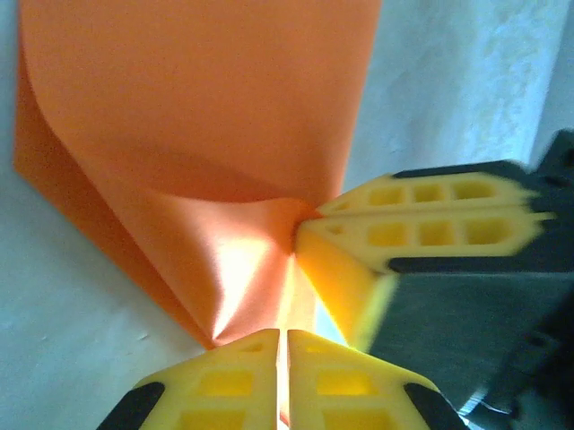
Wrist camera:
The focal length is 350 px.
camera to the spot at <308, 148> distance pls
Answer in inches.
Estimated at 4.3 in.
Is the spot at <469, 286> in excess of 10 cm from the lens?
No
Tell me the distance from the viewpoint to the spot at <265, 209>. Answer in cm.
Maybe 10.0 cm.
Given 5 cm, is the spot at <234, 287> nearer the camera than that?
No
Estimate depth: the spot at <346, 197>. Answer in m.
Depth: 0.116 m.
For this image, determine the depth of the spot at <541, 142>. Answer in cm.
52.2 cm from the camera.
